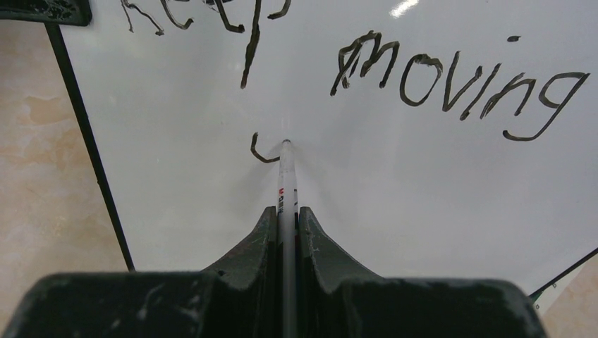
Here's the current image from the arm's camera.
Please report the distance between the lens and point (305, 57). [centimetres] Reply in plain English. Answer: Measured from the camera, point (305, 57) is 15.0 cm away.
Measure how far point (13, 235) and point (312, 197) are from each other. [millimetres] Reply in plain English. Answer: The estimated distance from point (312, 197) to point (13, 235) is 300 mm.
